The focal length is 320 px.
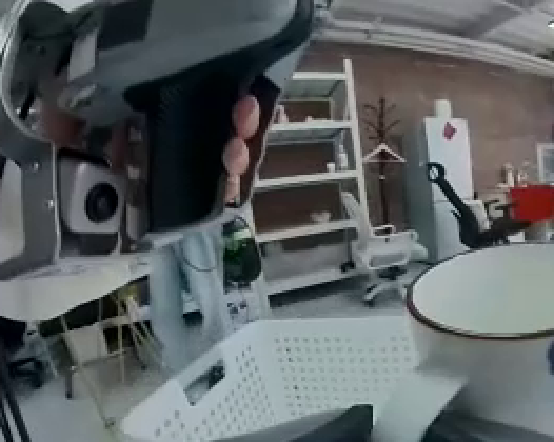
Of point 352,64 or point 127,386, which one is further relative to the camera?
point 352,64

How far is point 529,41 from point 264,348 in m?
5.276

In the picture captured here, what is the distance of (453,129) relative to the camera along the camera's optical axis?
2.756 meters

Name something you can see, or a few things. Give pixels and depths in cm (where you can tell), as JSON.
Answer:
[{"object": "cup", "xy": [525, 320]}, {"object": "basket", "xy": [283, 360], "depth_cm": 47.1}]

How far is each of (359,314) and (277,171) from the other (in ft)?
5.343

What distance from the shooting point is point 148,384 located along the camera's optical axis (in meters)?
1.751

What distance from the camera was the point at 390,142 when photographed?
333.0 centimetres

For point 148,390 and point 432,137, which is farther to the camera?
point 432,137

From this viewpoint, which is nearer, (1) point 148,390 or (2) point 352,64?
(1) point 148,390

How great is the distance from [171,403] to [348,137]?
289.1cm

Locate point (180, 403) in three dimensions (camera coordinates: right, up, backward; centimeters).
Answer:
(-11.9, -19.6, -33.9)

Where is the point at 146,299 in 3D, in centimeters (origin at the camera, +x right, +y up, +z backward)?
(-104.7, -59.1, -257.2)

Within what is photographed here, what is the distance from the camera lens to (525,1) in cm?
234.4

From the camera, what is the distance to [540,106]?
359.9 centimetres

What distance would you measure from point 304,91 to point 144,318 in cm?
236.1

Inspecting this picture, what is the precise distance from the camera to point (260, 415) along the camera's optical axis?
437mm

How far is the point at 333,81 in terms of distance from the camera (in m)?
2.710

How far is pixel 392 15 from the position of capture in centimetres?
326.1
